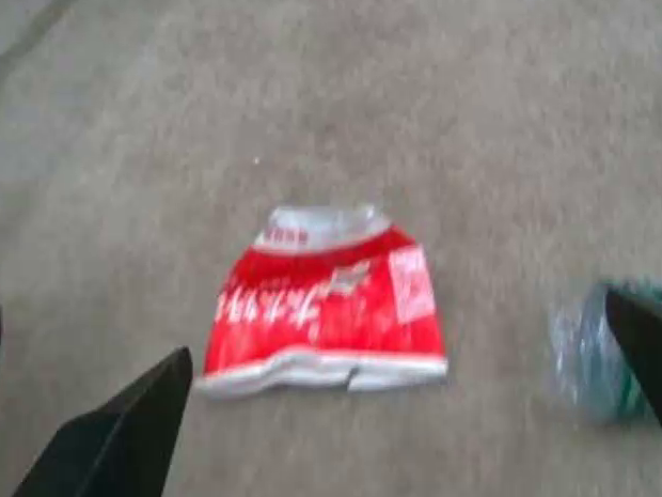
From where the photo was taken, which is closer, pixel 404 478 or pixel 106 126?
pixel 404 478

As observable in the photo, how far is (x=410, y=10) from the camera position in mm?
567

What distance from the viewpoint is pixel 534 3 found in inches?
21.09

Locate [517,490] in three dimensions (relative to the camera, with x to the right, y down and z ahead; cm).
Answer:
(10.8, 10.5, 29.6)

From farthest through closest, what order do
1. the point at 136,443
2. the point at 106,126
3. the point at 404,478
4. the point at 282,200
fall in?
1. the point at 106,126
2. the point at 282,200
3. the point at 404,478
4. the point at 136,443

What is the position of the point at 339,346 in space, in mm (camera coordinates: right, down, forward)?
(6, 49, 348)

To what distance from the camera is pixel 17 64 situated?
0.65 m

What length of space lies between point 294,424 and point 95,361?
0.532ft

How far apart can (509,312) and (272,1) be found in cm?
41.7

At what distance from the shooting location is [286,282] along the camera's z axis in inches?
14.59

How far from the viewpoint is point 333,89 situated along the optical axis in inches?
20.45

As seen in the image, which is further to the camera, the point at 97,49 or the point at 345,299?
the point at 97,49

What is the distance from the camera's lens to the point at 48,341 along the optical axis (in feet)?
1.37

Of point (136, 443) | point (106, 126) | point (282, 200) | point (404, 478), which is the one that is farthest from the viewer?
point (106, 126)

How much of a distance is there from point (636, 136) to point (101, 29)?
0.60m

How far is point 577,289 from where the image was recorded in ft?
1.17

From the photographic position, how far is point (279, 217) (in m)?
0.35

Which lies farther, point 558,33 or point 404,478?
point 558,33

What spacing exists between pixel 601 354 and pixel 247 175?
311mm

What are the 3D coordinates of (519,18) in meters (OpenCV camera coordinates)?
(0.195, -0.178, 0.528)

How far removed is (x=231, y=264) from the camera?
425 mm

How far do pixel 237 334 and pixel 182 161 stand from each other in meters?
0.19

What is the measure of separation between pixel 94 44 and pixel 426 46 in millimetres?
398
